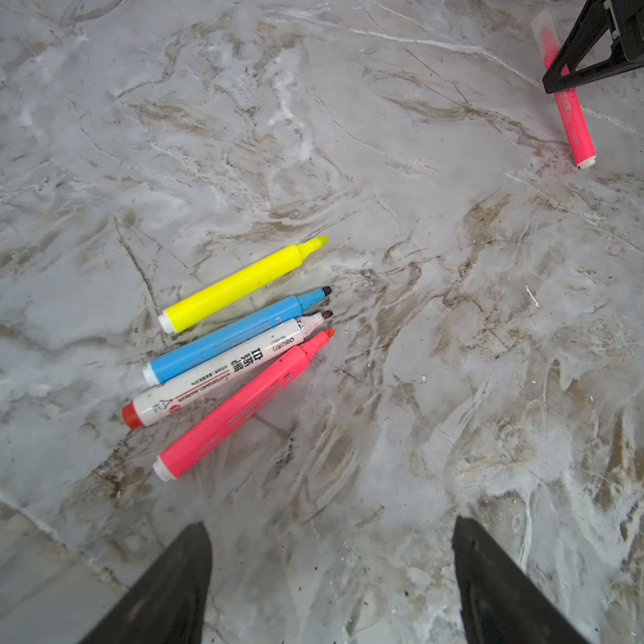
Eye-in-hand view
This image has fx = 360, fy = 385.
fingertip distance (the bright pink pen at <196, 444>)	0.12 meters
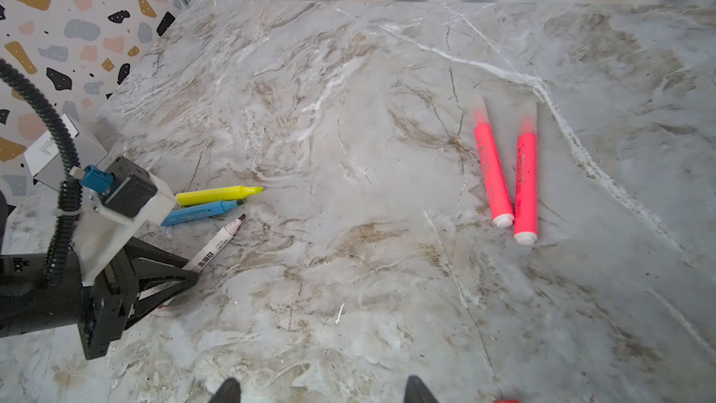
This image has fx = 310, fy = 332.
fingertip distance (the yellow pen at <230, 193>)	0.30 meters
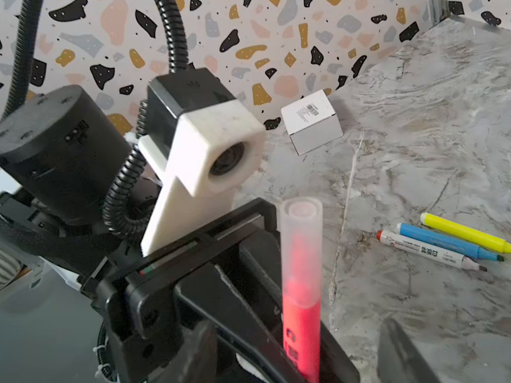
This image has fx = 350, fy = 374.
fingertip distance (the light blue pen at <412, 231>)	0.38 meters
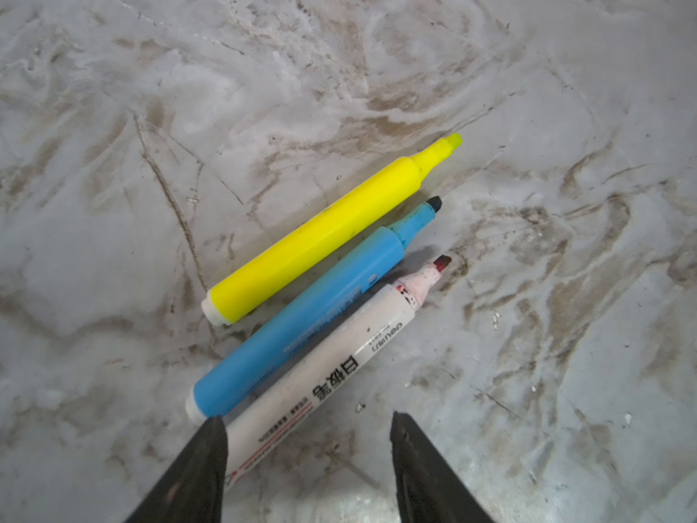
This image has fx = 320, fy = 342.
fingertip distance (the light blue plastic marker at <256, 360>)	0.03 meters
